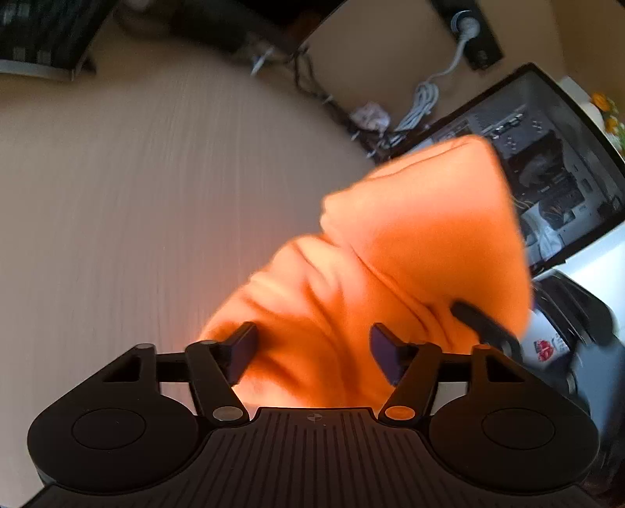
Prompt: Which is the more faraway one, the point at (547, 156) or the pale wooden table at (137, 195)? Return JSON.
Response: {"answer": "point at (547, 156)"}

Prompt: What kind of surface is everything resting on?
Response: A pale, wood-look tabletop

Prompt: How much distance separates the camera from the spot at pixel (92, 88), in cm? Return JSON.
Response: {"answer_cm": 17.4}

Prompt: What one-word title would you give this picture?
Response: Fleece

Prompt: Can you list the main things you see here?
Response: Orange cloth, black gripper, cables, dark-framed panel, keyboard corner

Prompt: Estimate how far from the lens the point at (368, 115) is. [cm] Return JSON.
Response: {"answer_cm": 54.0}

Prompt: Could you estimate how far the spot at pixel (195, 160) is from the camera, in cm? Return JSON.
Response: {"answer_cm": 23.5}

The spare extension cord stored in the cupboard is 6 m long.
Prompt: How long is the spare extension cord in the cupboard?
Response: The spare extension cord is 6 m long.

